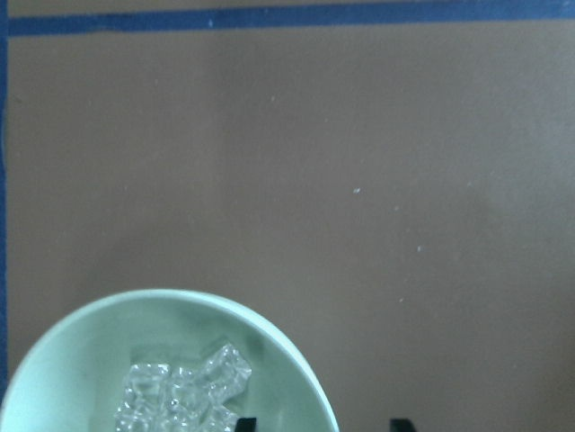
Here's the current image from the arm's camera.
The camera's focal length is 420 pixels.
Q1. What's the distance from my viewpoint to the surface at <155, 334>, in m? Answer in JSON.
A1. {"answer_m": 0.197}

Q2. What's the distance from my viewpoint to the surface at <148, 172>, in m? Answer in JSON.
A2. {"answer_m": 0.209}

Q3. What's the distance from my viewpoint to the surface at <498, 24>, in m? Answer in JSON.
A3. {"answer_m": 0.191}

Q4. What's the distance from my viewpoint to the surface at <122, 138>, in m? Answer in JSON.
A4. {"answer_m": 0.210}

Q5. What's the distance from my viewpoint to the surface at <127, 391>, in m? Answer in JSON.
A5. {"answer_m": 0.201}

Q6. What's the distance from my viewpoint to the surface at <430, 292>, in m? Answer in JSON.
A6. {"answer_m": 0.197}

